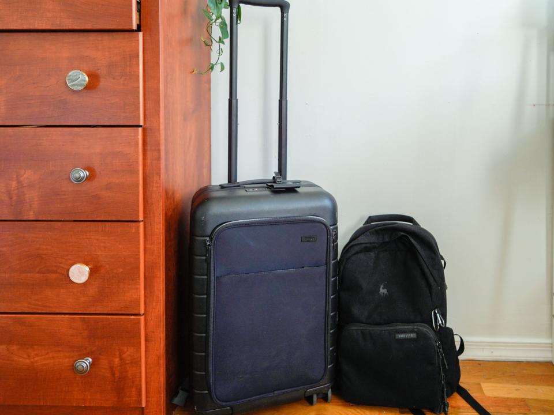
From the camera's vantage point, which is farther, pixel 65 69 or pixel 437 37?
pixel 437 37

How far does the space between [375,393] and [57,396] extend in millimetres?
711

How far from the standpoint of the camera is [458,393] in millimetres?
1223

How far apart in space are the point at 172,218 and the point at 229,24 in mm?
588

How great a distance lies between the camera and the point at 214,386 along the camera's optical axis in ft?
3.40

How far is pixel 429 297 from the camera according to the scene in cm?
119

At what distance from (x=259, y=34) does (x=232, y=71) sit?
0.72ft

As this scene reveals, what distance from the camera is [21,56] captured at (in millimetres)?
927

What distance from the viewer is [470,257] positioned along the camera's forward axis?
55.4 inches

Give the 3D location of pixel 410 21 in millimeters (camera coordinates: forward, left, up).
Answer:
(1345, -373, 523)

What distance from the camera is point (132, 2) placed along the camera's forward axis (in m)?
0.91

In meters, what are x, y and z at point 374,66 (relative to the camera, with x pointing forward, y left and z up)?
(1.36, -0.28, 0.40)

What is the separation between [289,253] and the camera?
1.05 metres

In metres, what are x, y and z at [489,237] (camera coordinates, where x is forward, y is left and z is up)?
(1.40, -0.62, -0.09)

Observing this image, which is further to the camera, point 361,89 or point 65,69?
point 361,89

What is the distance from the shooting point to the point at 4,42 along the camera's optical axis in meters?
0.93

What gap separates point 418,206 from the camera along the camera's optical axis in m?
1.40

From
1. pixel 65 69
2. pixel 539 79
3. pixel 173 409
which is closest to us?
pixel 65 69

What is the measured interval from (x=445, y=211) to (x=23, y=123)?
110 cm

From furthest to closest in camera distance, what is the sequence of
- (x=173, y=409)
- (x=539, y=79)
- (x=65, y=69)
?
(x=539, y=79) > (x=173, y=409) > (x=65, y=69)

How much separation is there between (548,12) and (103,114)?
1207 millimetres

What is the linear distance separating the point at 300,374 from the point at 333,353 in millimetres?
100
